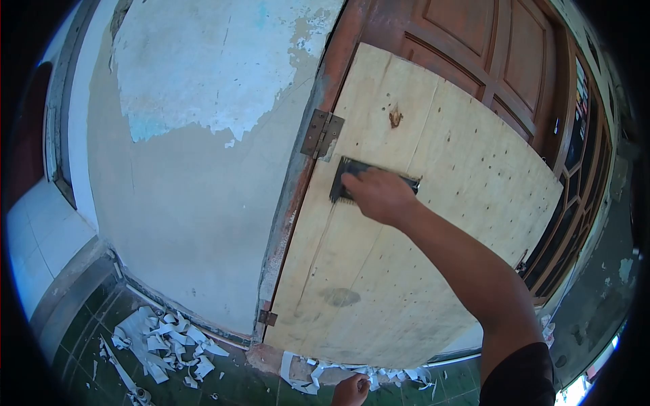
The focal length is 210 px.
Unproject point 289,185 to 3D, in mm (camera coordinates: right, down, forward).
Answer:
(-82, -44, 449)

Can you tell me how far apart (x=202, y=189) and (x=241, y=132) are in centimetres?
16.7

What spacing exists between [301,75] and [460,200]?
0.440 metres

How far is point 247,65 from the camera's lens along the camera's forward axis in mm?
318

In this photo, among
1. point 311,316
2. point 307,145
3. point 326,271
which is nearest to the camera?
point 307,145

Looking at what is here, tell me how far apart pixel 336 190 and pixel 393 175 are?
0.123 meters

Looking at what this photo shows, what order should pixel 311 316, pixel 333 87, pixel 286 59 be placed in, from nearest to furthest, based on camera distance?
pixel 286 59 → pixel 333 87 → pixel 311 316

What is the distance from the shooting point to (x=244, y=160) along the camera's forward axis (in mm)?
395

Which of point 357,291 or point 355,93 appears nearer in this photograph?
point 355,93

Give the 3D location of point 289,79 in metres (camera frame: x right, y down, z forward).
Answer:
(-0.069, -0.235, 0.334)

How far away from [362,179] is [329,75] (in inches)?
8.47

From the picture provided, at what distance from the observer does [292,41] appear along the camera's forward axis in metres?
0.301

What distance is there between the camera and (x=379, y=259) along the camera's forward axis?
0.506 meters

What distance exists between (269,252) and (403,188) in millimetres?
370

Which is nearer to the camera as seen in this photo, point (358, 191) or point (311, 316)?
point (358, 191)

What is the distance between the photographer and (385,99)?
0.361 meters

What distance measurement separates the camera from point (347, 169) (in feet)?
1.318

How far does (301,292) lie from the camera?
1.908 ft

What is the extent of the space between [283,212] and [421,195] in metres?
0.314

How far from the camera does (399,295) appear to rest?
0.553 meters

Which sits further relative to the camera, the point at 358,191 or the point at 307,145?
the point at 307,145

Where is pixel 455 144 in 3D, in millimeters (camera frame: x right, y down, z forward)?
(279, -133, 376)

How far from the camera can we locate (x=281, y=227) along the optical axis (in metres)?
0.493
